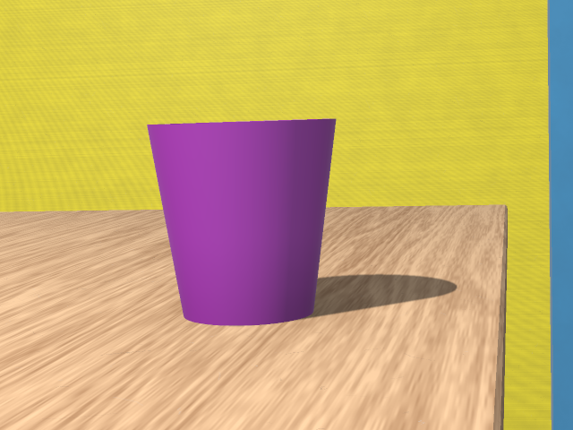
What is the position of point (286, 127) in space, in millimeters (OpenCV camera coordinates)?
(0, -37, 446)

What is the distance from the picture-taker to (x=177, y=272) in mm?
478

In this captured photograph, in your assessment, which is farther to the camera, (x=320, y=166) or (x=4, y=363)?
(x=320, y=166)

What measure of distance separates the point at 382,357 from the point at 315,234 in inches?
3.71

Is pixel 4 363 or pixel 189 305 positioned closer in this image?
pixel 4 363

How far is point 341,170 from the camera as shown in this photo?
299.5 cm

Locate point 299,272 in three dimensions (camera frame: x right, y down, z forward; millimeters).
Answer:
(6, 26, 467)

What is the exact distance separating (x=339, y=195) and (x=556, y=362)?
5.179 feet

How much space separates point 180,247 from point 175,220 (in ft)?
0.04

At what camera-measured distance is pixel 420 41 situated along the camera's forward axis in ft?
9.64

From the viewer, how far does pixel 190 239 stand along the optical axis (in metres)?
0.46

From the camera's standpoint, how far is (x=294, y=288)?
0.47 meters

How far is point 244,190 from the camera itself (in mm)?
447

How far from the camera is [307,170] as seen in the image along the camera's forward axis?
0.46m

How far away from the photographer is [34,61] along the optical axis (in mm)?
3050

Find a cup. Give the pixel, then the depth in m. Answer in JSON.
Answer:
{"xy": [244, 215], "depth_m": 0.450}

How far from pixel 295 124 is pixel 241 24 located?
2587 millimetres

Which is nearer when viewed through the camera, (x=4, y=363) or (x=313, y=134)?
(x=4, y=363)
